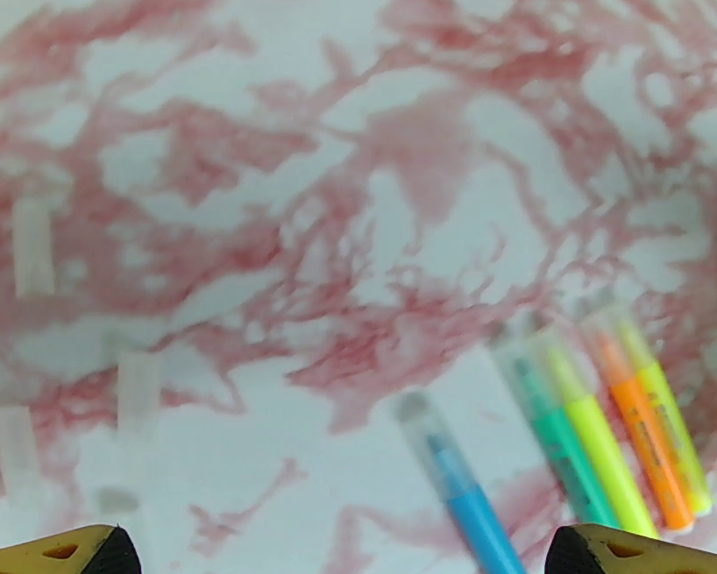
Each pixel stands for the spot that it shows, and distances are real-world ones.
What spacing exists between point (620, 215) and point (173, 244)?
0.225 m

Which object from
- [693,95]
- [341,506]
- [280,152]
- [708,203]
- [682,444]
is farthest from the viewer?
[693,95]

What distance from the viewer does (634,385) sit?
0.846ft

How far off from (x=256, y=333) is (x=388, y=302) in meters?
0.055

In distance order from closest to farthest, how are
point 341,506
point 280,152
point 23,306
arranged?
point 23,306 < point 341,506 < point 280,152

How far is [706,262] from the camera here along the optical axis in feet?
1.021

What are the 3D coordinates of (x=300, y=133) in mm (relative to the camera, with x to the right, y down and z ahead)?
(-24, -65, 246)

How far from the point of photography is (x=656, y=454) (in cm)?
25.5

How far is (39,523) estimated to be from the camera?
179 millimetres

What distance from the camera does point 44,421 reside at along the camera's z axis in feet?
0.620

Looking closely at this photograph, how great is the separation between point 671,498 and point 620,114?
21.6 centimetres

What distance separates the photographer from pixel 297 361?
0.224 meters

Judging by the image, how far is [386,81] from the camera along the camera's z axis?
0.266m

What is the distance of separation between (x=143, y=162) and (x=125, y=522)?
0.139 m

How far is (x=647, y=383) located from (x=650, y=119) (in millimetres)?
166

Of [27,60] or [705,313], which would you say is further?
[705,313]

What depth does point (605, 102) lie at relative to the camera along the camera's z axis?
12.27 inches

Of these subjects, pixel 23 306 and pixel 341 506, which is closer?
pixel 23 306

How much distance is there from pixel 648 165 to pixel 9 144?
33.0 centimetres

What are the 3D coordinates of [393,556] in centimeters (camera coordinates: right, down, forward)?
(1.4, 10.7, 21.8)

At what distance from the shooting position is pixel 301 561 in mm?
207

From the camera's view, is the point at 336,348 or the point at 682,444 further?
the point at 682,444

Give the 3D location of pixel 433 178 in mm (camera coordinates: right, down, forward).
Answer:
(33, -48, 261)
